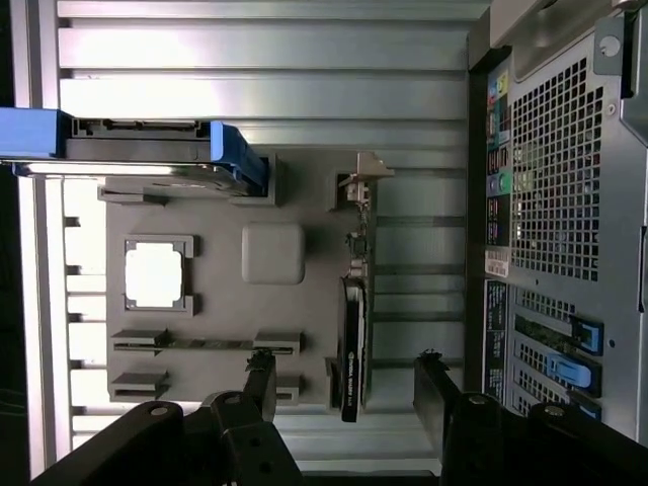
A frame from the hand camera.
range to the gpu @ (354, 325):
9.9 inches
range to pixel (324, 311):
12.9 inches
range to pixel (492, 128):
11.6 inches
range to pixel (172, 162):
6.8 inches
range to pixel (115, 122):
6.7 inches
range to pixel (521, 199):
10.2 inches
